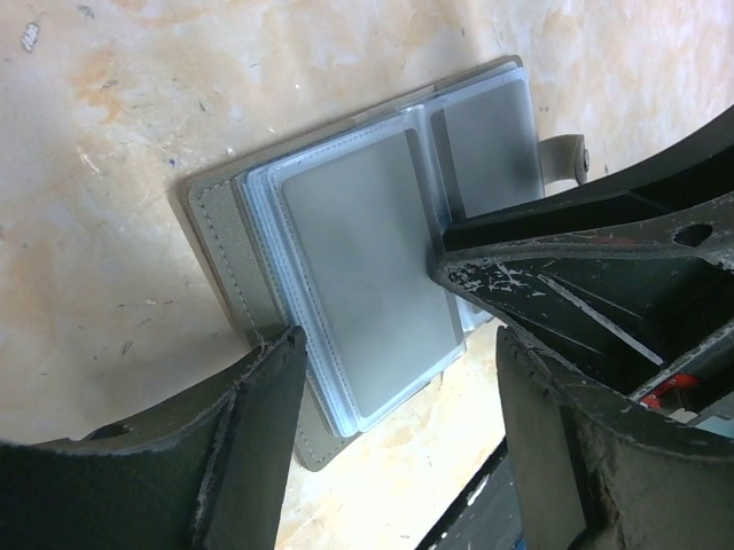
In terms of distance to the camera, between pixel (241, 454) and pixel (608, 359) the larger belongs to pixel (608, 359).
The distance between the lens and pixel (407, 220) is 17.4 cm.
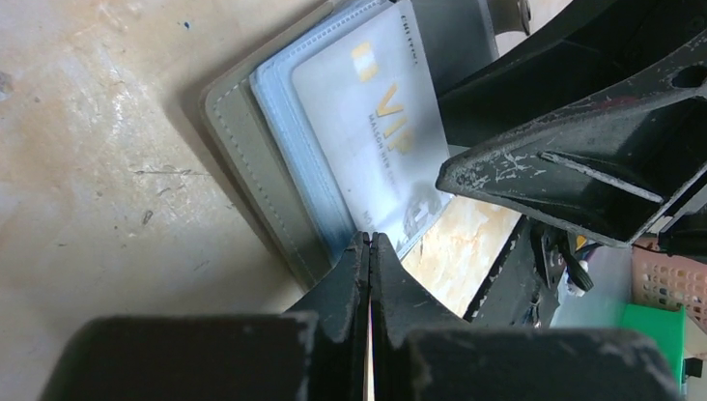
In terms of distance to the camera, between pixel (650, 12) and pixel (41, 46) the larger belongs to pixel (650, 12).
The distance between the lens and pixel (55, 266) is 8.9 cm.
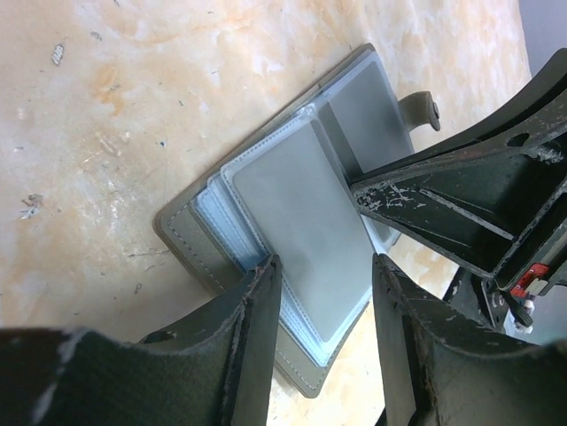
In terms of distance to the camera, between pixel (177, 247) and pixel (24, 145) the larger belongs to pixel (177, 247).
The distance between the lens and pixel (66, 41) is 11.6 cm.
